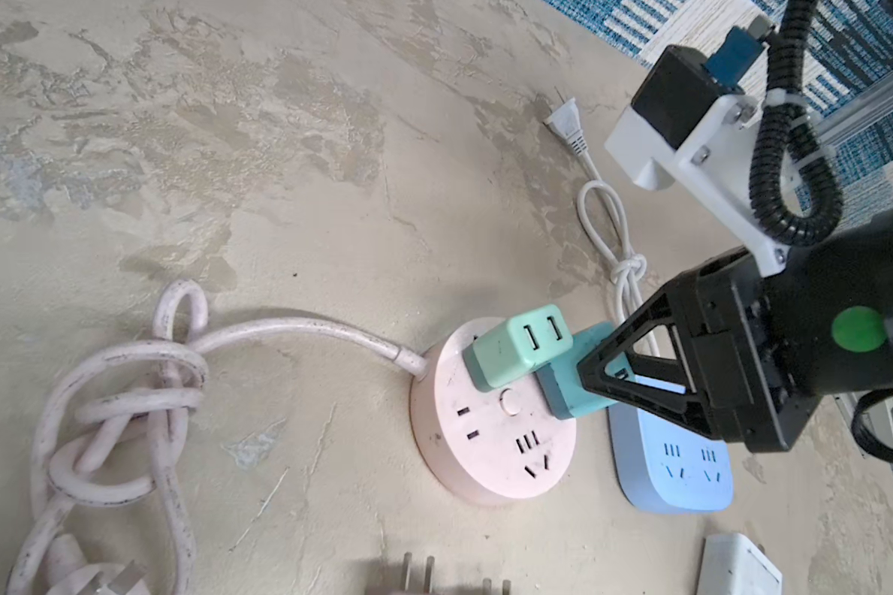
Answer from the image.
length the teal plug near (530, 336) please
approx. 57 mm
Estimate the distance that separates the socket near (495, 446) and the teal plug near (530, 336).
approx. 61 mm
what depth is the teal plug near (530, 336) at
approx. 252 mm
